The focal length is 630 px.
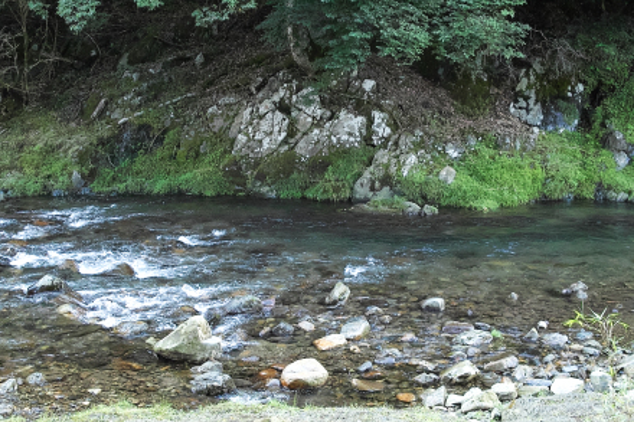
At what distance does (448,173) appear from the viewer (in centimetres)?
1216

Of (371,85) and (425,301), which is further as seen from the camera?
(371,85)

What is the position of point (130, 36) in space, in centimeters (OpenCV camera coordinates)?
(-494, -462, 1643)

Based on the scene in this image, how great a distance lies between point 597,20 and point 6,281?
43.7 feet

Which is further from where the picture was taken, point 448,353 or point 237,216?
point 237,216

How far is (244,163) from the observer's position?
13.0 meters

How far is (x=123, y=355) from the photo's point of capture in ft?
18.7

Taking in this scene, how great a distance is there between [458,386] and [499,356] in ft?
2.59

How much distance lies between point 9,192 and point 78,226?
3.60m

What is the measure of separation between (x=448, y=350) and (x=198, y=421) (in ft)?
8.77

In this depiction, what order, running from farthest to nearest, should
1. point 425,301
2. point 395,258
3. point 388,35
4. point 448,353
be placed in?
point 388,35
point 395,258
point 425,301
point 448,353

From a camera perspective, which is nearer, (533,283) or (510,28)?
(533,283)

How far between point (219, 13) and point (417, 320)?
27.4 ft

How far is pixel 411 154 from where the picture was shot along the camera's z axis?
487 inches

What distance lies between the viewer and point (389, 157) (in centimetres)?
1241

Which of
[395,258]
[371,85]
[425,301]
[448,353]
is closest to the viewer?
[448,353]

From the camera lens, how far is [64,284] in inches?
293

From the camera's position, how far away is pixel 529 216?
1132cm

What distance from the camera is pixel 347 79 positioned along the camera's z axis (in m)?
13.3

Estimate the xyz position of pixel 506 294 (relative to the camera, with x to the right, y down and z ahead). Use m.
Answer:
(2.18, 0.96, 7.43)

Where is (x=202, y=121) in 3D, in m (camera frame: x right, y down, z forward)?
(-2.52, -1.96, 13.75)

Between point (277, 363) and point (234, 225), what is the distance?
17.2 feet

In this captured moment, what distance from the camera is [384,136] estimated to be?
12740 mm
